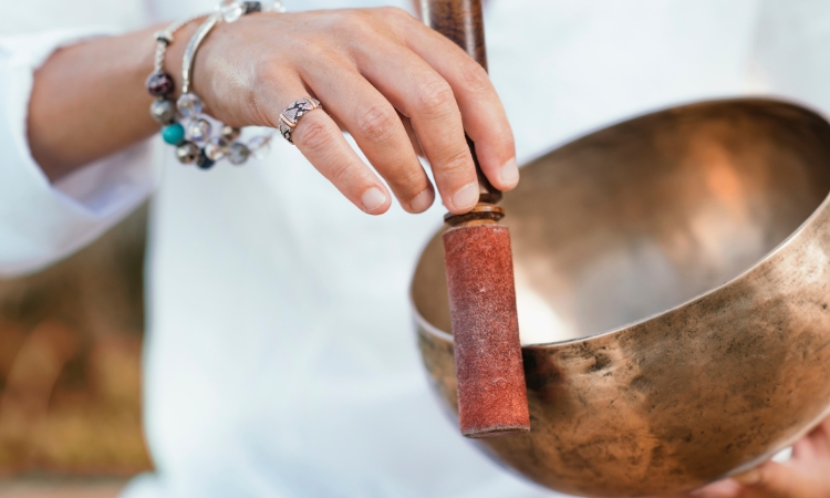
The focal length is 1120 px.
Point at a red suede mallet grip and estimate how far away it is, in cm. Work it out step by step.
Location: (486, 332)
Edges: (475, 226), (497, 434)
Span in pixels = √((497 - 475)² + (434 - 226)²) = 209 px
Physical span ≈ 9.3 cm
Depth = focal length · physical span / span in pixels = 1120 · 9.3 / 209 = 49.8 cm
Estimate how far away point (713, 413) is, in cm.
49.5
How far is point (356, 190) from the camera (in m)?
0.517
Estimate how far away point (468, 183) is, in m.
0.508
